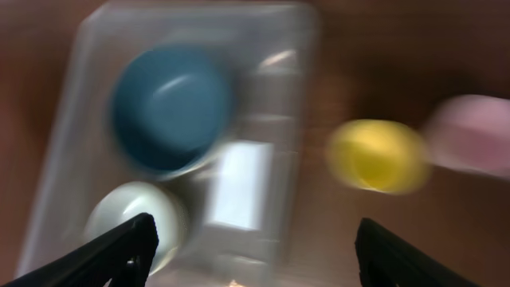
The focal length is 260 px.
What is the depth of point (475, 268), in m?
0.302
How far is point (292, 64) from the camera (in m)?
0.394
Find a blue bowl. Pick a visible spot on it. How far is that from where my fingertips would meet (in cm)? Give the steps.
Where the fingertips would meet: at (252, 237), depth ≈ 9.5 cm
Blue bowl: at (172, 106), depth ≈ 38.6 cm
Forward = object depth − fingertip depth = 38.6 − 9.5 = 29.1 cm
Right of the fingertips ≈ -11.9 cm
Down from the fingertips ≈ -8.9 cm
Straight-line distance = √(forward² + right² + down²) = √(29.1² + (-11.9)² + (-8.9)²) = 32.7 cm
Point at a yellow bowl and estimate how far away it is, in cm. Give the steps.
Pixel: (376, 151)
Edge pixels: (372, 189), (384, 120)
Span in pixels = √((384 − 372)² + (189 − 120)²) = 70 px
True span ≈ 7.5 cm
Distance = focal length × true span / span in pixels = 260 × 7.5 / 70 = 27.9 cm
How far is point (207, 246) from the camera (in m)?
0.376
